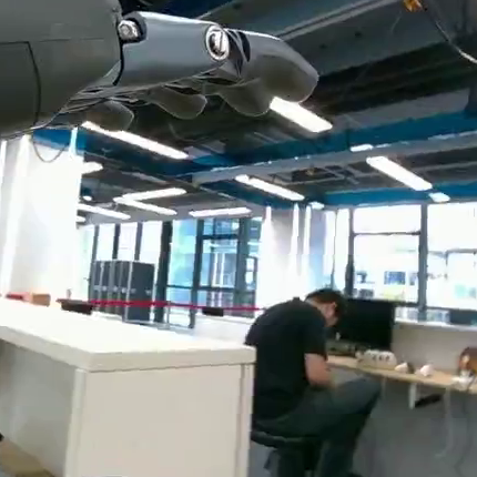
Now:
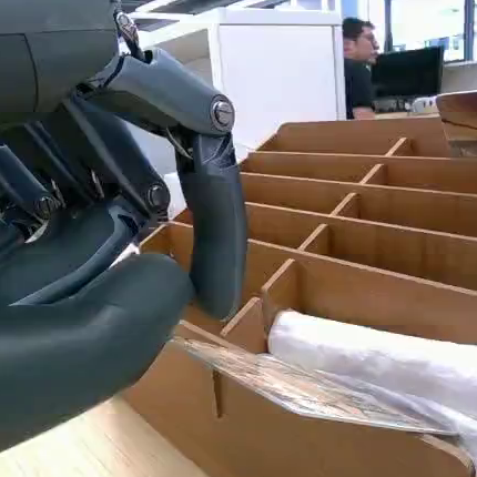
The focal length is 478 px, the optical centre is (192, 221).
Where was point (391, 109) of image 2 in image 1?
[344, 352]
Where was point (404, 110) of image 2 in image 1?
[355, 358]
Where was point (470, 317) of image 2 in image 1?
out of view
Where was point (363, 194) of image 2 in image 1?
out of view
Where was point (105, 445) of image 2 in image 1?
out of view
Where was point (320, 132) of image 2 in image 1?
out of view
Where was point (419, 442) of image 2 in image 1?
out of view
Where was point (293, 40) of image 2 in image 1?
[189, 384]
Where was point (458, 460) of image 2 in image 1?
out of view
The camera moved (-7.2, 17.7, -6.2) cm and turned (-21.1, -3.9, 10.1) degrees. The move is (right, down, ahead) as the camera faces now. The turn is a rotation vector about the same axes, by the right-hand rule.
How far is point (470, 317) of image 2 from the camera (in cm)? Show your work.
Same point in image 1: out of view, so can't triangulate
Estimated depth: about 14.8 cm
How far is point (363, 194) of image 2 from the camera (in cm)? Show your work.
Same point in image 1: out of view, so can't triangulate
Estimated depth: about 21.8 cm
